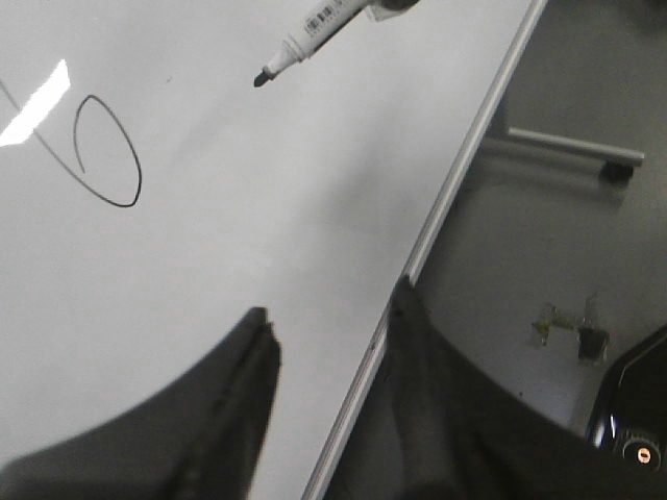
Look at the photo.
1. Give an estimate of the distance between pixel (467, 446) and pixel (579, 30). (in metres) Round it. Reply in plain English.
The actual distance between pixel (467, 446) and pixel (579, 30) is close to 1.55 metres.
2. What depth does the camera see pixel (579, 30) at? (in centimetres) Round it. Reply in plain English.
From where the picture was taken, pixel (579, 30) is about 138 centimetres away.
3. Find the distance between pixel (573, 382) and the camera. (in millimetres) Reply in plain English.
The z-distance from the camera to pixel (573, 382) is 1003 millimetres.
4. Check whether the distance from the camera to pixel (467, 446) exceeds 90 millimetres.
Nope
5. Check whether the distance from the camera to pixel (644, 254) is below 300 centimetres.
Yep
